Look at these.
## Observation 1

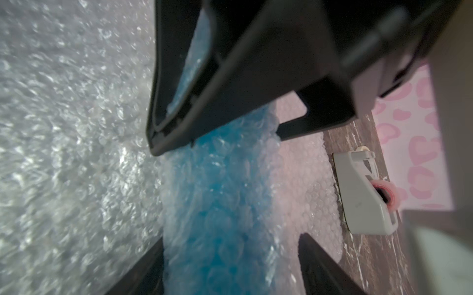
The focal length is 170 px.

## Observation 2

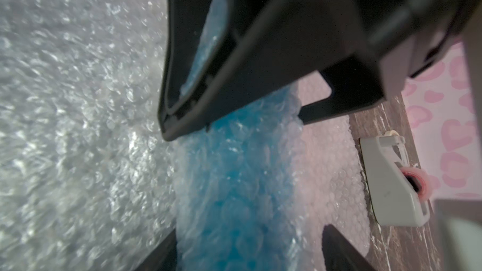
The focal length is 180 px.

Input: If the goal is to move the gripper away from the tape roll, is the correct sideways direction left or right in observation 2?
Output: left
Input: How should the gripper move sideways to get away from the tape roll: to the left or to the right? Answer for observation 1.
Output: left
